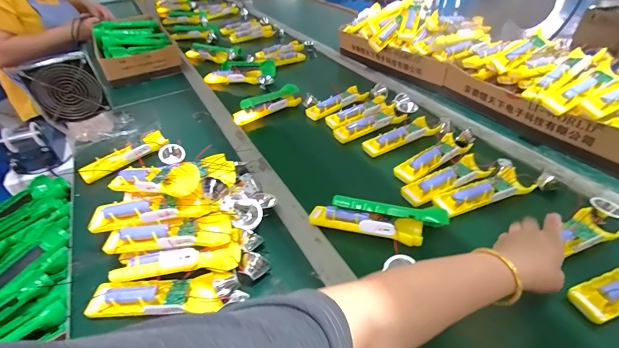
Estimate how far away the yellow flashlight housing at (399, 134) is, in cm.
66.3
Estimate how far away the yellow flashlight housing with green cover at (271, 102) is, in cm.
77.7
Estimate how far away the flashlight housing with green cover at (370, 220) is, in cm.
47.0
